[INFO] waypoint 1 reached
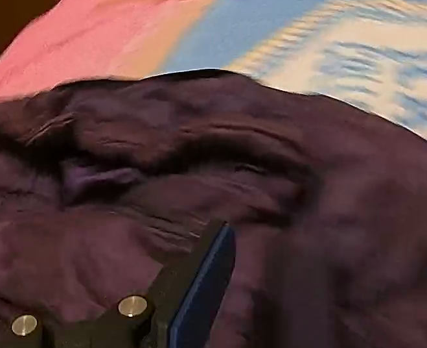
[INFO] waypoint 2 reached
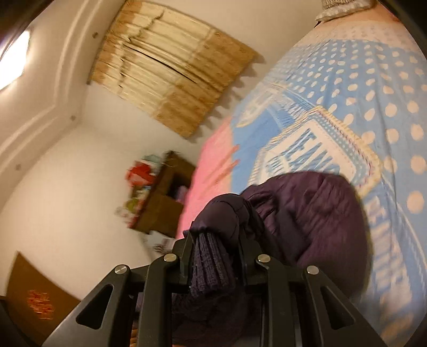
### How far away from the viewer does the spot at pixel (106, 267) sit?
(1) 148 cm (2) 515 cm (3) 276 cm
(1)

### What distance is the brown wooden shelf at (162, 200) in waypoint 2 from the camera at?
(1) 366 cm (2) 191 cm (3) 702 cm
(2)

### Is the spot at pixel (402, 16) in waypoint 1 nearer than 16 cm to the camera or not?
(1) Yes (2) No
(2)

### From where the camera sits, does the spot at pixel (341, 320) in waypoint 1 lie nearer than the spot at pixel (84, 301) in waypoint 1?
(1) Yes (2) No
(1)

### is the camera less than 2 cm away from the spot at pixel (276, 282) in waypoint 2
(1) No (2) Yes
(1)

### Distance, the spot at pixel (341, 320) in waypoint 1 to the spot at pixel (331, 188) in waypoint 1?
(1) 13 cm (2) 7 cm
(2)

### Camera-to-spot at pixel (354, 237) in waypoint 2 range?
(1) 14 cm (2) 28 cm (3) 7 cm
(1)

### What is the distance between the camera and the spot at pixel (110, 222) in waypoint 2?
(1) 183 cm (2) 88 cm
(1)

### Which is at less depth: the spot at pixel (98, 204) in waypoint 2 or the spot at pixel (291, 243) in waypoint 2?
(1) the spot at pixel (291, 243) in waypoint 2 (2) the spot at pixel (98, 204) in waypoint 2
(1)

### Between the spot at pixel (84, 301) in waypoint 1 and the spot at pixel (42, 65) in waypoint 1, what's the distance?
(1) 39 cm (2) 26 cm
(1)

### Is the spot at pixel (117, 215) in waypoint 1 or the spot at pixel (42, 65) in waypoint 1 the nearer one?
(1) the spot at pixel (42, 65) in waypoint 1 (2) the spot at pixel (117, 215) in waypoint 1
(2)

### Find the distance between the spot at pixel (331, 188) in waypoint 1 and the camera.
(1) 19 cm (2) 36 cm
(1)

